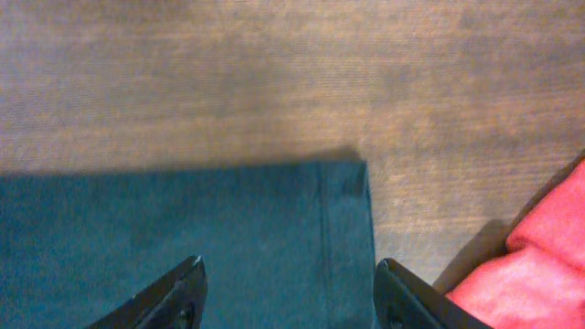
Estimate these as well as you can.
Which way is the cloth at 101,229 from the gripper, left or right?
left
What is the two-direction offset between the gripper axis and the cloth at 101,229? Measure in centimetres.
10.4 left / 2.9 down
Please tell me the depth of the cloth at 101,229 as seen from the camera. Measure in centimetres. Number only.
16.1
